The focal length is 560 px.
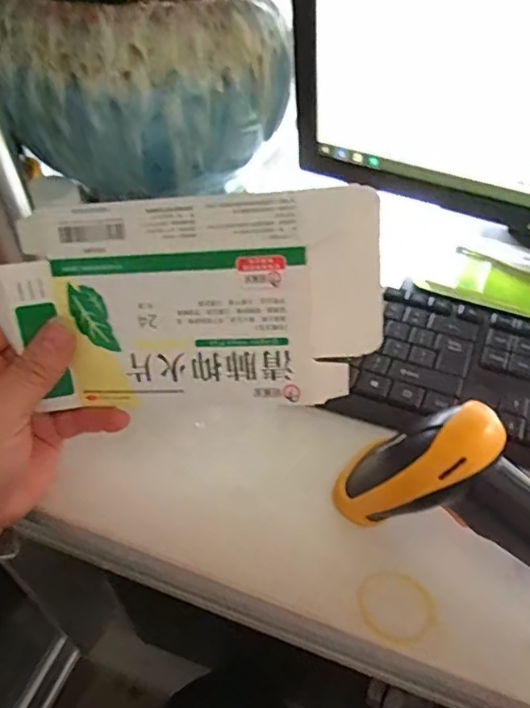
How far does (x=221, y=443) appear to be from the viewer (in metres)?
0.365

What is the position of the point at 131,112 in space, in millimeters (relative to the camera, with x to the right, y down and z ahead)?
(-91, -162, 411)

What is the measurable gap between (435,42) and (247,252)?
0.286m

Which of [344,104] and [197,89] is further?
[344,104]

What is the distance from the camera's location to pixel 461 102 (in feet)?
1.581

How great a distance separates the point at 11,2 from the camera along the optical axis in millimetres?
401

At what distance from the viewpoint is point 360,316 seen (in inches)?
11.50

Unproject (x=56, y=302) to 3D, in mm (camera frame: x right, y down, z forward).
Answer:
(-114, -27, 316)

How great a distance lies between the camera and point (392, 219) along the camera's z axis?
497 millimetres

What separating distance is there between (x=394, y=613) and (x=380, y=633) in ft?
0.041

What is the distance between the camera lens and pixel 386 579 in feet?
0.974

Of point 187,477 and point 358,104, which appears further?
point 358,104

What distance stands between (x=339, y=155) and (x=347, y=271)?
23.9cm

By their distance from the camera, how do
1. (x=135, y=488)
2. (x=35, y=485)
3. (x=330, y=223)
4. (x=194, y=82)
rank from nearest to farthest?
1. (x=330, y=223)
2. (x=35, y=485)
3. (x=135, y=488)
4. (x=194, y=82)

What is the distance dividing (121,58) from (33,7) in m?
0.060

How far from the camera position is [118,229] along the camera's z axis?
298mm

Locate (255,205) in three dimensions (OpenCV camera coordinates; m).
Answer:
(-0.004, -0.070, 0.283)

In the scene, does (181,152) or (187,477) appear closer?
(187,477)

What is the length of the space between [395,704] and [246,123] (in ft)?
2.440

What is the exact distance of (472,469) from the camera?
0.259 m

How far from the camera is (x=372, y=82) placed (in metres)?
0.467

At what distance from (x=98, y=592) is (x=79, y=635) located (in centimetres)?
7.6

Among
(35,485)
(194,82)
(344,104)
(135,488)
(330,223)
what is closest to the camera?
(330,223)
